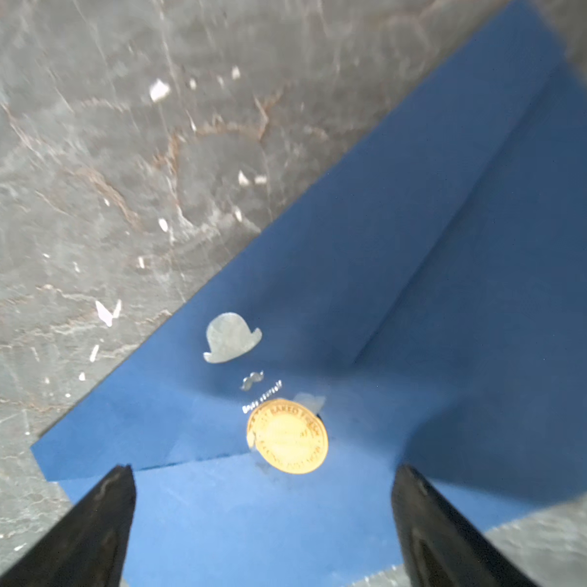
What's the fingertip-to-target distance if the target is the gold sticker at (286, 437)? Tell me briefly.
Looks like 0.7 inches.
